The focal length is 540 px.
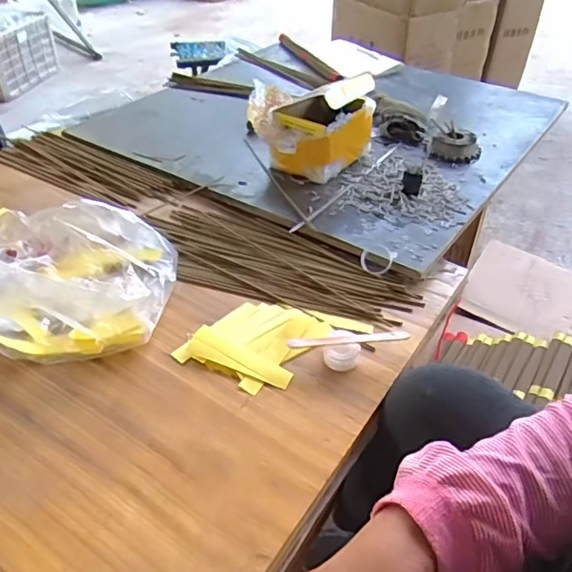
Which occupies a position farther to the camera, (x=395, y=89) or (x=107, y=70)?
(x=107, y=70)

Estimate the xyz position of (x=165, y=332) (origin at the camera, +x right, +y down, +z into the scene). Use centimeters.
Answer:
(-13.1, 4.9, 58.1)

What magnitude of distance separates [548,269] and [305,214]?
2.852 ft

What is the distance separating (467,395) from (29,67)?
7.857 ft

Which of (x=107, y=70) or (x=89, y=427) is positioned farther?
(x=107, y=70)

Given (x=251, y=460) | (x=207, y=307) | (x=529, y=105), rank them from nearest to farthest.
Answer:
(x=251, y=460), (x=207, y=307), (x=529, y=105)

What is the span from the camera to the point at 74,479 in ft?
1.471

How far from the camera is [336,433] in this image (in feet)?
1.607

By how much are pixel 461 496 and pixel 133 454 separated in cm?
28.5

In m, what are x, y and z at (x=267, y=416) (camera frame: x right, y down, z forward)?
(-0.018, 0.120, 0.501)

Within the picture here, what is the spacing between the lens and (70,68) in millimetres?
2428

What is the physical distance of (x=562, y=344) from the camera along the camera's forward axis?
950mm

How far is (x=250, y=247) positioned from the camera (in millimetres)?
688

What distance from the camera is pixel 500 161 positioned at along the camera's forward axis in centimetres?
85.3

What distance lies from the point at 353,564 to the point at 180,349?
1.047ft

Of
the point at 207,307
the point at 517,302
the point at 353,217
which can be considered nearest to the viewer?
the point at 207,307

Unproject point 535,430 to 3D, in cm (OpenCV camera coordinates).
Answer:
(15.2, 8.8, 33.3)

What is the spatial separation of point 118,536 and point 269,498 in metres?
0.118

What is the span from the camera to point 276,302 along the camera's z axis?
0.618m

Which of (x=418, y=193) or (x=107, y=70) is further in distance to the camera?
(x=107, y=70)

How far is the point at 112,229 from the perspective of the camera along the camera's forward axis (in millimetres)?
651

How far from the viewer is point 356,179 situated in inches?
31.39

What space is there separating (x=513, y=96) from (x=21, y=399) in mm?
1015
